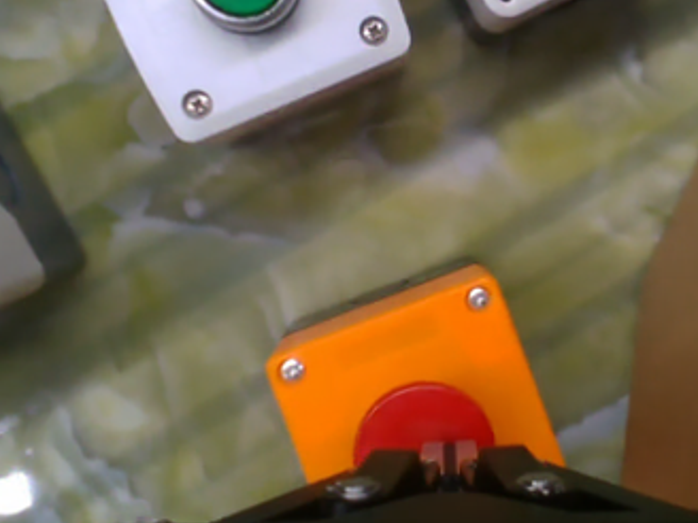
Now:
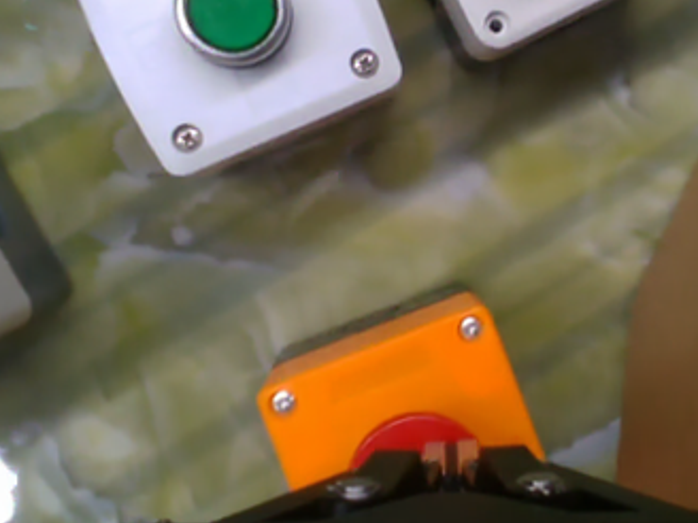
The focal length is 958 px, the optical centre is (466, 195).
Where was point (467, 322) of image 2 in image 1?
[474, 292]
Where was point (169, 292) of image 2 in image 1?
[181, 263]
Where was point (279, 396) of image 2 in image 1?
[288, 364]
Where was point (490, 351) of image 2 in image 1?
[498, 321]
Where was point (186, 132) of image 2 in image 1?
[196, 99]
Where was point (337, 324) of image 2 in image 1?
[347, 297]
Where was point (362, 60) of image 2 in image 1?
[372, 28]
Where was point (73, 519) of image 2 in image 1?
[86, 489]
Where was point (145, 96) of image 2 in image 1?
[157, 62]
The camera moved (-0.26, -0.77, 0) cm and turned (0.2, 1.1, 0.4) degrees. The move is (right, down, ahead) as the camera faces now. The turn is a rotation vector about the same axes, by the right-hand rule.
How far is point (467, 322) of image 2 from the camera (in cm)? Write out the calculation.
In image 1: (474, 292)
Lens distortion: small
Without the rotation = (474, 292) rotated by (-0.2, -1.1, -0.4) degrees = (456, 295)
Shift in y = 295 − 322 = -27 px
Pixels from centre = 295 − 195 = 100 px
Depth = (focal length × move down − pixels from centre × move ahead) / shift = (958 × (-0.77) − 100 × 0) / (-27) = (-737.66 − 0) / (-27) = -737.66 / (-27) = 27.3 cm
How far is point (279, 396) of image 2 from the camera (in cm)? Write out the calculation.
In image 1: (288, 364)
Lens distortion: small
Without the rotation = (288, 364) rotated by (-0.2, -1.1, -0.4) degrees = (270, 369)
Shift in y = 369 − 396 = -27 px
Pixels from centre = 369 − 195 = 174 px
Depth = (focal length × move down − pixels from centre × move ahead) / shift = (958 × (-0.77) − 174 × 0) / (-27) = (-737.66 − 0) / (-27) = -737.66 / (-27) = 27.3 cm
